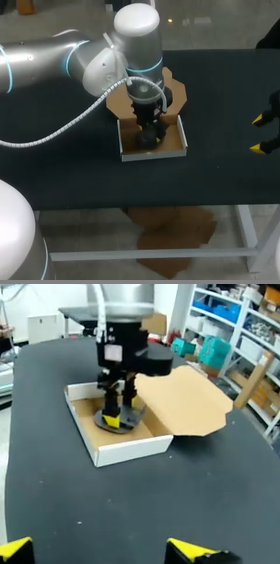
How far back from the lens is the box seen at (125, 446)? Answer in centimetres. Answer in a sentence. The depth of the box seen at (125, 446) is 30.2 cm.
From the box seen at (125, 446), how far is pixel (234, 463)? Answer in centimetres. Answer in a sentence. The 3D distance between the box seen at (125, 446) and pixel (234, 463) comes to 26.9 cm.
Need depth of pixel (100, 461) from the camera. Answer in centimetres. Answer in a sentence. The photo places pixel (100, 461) at a depth of 29.6 cm.
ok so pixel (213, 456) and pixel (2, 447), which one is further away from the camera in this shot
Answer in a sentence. Looking at pixel (213, 456) and pixel (2, 447), the one further back is pixel (2, 447).
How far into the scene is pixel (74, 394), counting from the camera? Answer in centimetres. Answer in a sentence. The distance between the lens and pixel (74, 394) is 41.6 cm.
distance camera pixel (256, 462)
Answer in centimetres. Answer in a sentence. The distance from the camera to pixel (256, 462) comes out to 44.0 cm.
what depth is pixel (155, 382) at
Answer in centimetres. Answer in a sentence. Along the camera's viewing axis, pixel (155, 382) is 45.3 cm out.
